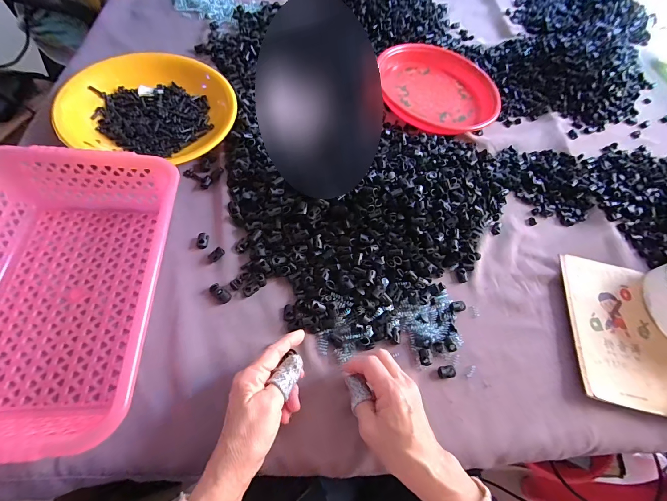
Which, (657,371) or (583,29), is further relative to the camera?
(583,29)

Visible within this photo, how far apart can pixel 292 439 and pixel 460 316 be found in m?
0.261

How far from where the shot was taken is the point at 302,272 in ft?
1.338

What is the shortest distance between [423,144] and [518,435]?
42.4 cm

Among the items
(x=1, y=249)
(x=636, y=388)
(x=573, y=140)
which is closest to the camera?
(x=1, y=249)

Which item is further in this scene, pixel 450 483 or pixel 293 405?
pixel 293 405

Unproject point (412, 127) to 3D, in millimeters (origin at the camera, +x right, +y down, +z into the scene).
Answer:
(148, -231, 579)

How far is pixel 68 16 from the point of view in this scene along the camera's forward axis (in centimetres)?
75.3

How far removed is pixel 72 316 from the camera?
0.346 metres

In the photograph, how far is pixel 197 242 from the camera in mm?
408

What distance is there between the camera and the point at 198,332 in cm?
36.1

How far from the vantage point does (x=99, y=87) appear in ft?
1.588

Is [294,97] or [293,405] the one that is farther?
[294,97]

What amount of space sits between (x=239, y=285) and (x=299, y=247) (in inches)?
3.54

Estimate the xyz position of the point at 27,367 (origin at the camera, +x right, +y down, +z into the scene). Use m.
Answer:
(-0.315, 0.120, 0.319)

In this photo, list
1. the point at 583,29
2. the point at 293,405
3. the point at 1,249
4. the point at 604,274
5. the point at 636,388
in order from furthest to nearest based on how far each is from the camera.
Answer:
the point at 583,29 → the point at 604,274 → the point at 636,388 → the point at 1,249 → the point at 293,405

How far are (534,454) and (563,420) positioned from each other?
5.8 cm

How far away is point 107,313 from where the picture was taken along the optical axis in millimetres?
355

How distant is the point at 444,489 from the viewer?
261 millimetres

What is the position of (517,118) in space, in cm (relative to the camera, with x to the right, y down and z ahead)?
(38.5, -27.6, 64.8)

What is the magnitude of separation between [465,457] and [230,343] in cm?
30.4

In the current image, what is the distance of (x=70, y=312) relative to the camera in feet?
1.142

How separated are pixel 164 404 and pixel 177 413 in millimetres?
17
